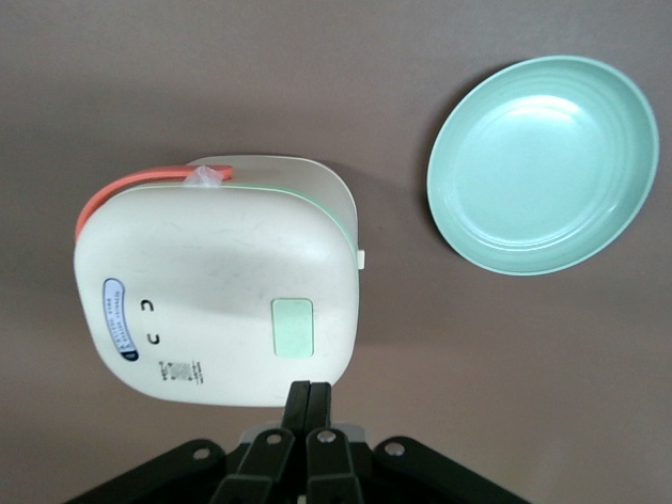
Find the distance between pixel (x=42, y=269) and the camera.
47.4 centimeters
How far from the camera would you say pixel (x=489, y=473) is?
54.8 centimeters
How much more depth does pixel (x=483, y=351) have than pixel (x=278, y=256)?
22.7 centimeters
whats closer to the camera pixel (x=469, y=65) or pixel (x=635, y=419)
pixel (x=469, y=65)
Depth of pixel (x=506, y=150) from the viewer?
37.6 centimeters
